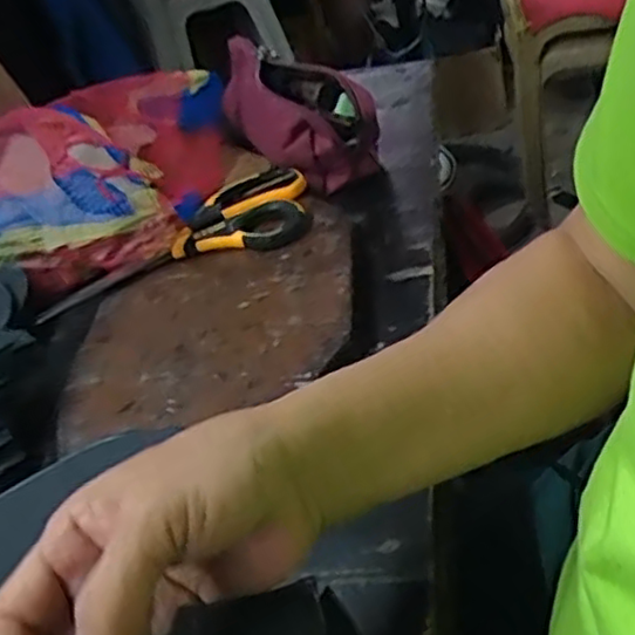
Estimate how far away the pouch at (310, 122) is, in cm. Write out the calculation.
Endpoints: (229, 70), (381, 167)
Real span ≈ 15.0 cm
Span in pixels = √((381 - 229)² + (167 - 70)²) = 180 px
Focal length ≈ 780 px
Depth = focal length × real span / span in pixels = 780 × 15.0 / 180 = 65.0 cm
